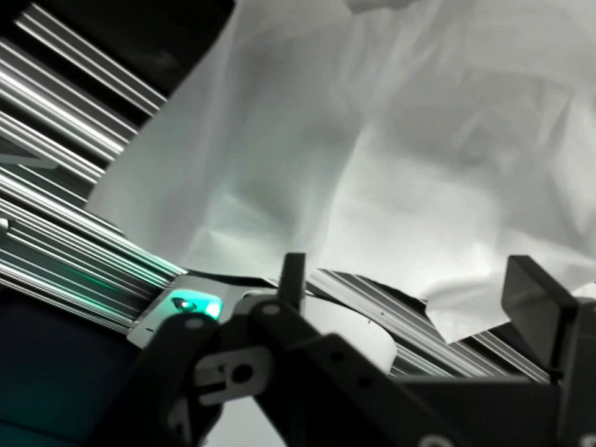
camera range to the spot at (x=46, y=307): 15.0 inches
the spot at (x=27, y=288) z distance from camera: 13.8 inches
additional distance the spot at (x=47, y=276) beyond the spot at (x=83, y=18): 6.0 inches
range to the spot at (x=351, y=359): 3.6 inches
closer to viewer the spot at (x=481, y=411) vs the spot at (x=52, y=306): the spot at (x=481, y=411)
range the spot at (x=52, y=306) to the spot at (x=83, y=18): 10.8 inches
